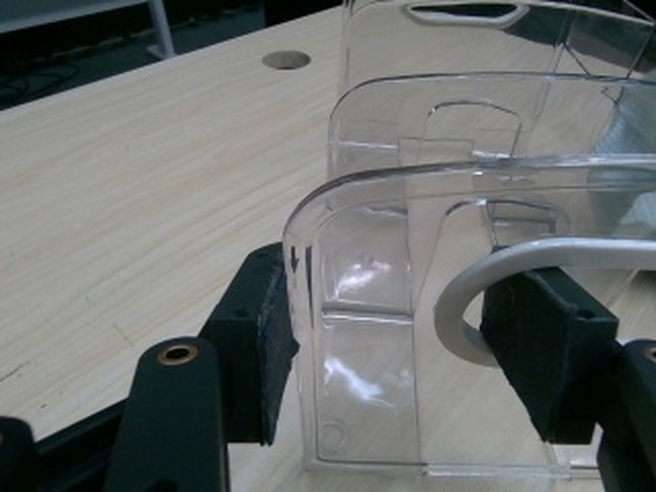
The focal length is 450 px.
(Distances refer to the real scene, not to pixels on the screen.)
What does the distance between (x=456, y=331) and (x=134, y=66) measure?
7.302ft

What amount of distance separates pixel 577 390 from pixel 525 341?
0.040 feet

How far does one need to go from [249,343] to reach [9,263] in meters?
0.249

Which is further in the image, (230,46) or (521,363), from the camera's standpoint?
(230,46)

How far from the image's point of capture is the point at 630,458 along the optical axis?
6.1 centimetres

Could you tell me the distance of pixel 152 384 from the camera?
0.204ft

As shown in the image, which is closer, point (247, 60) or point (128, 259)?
point (128, 259)

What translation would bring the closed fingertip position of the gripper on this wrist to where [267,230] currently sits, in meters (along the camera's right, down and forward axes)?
(-0.053, -0.017, 0.164)

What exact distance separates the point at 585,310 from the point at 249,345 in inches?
2.12

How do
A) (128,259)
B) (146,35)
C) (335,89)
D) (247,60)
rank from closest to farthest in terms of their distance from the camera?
(128,259) < (335,89) < (247,60) < (146,35)

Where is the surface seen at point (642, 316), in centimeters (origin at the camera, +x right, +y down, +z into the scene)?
(16.7, 3.8, 22.6)

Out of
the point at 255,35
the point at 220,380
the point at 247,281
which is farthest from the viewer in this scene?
the point at 255,35

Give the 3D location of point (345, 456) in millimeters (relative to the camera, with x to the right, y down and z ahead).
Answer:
(7, 82, 174)

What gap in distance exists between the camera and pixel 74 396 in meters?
0.201

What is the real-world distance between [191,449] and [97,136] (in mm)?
361

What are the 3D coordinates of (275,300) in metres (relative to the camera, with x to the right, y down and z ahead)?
(-0.009, 0.010, 0.082)

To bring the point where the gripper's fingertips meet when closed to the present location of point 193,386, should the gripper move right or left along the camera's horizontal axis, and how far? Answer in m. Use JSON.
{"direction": "left", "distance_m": 0.034}

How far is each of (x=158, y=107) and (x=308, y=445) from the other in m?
0.320

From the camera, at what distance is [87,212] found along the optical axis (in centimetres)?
29.1

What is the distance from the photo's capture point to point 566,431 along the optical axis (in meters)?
0.072

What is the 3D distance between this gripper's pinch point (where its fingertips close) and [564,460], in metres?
0.124

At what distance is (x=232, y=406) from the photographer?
0.245 feet

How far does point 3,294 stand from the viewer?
9.58 inches

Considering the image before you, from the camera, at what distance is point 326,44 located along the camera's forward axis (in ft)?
1.611

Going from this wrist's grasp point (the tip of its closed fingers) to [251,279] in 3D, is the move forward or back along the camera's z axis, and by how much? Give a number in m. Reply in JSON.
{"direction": "back", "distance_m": 0.027}

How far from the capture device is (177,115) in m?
0.378
